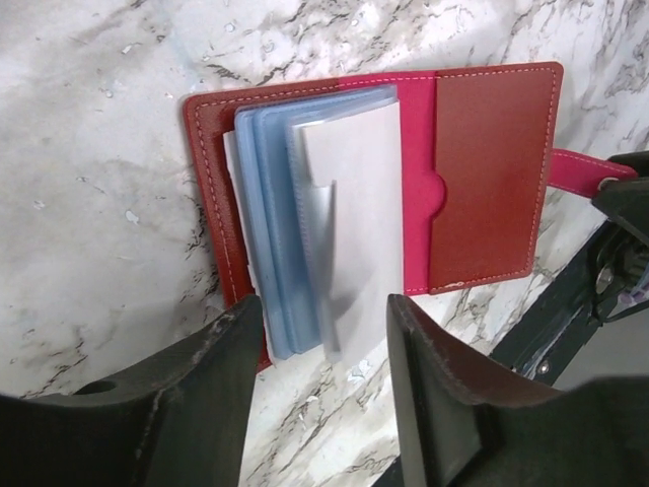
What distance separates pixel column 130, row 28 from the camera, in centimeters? roughly 12.1 cm
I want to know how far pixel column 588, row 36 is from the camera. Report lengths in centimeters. roughly 25.6 cm
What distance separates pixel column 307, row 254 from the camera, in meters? roughly 0.149 m
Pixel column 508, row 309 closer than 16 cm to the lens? no
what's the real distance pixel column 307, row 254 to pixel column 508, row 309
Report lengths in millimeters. roughly 207 mm
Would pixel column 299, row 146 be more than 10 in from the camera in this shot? no
